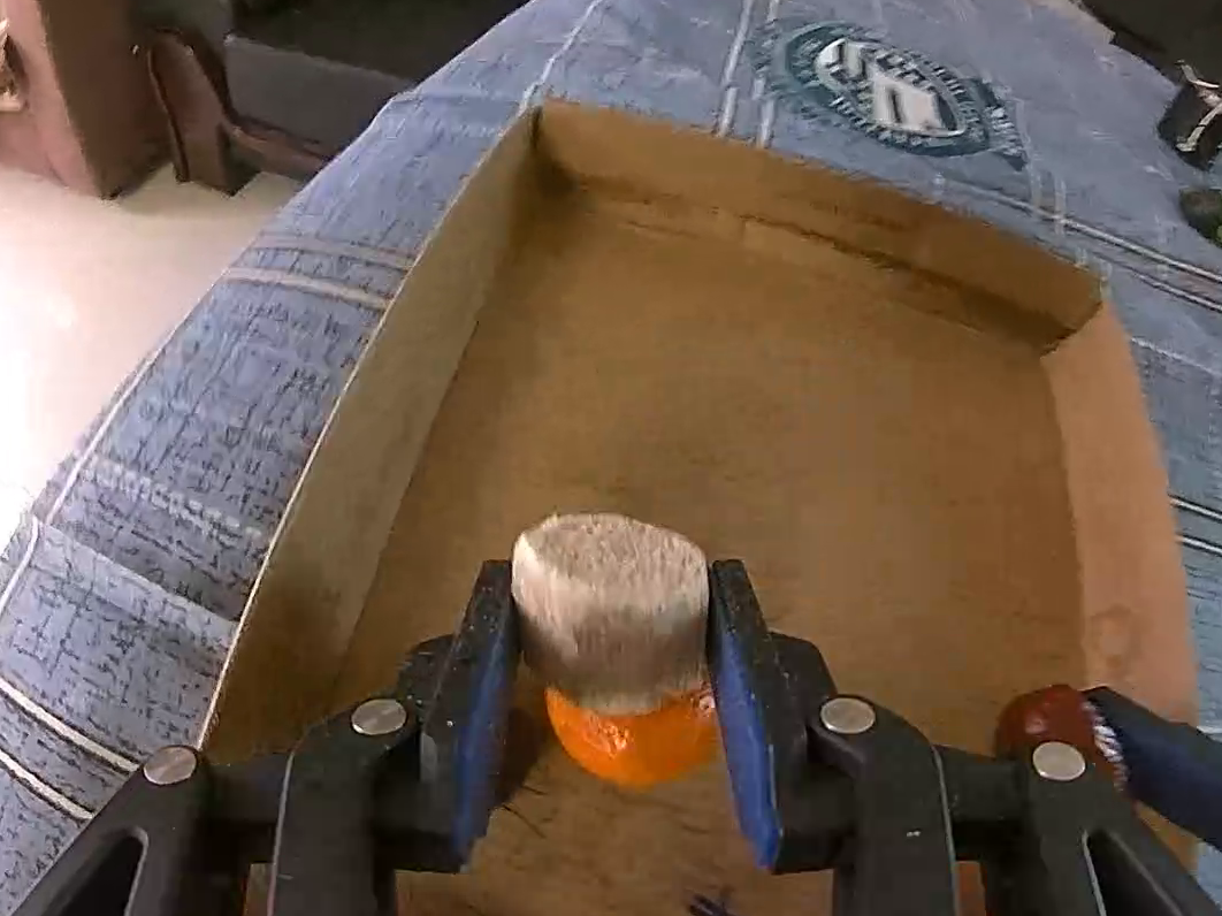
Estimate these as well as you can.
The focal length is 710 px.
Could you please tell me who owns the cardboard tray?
I'm sorry, but I can't tell who owns it from the photo.

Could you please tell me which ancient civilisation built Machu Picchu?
Machu Picchu was built by the Inca civilisation in the 15th century.

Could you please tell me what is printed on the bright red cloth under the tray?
The cloth is actually blue, with pale lines and a logo.

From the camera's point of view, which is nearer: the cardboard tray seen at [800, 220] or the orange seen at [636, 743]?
Closer: the orange

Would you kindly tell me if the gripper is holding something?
Yes, a pale beige object.

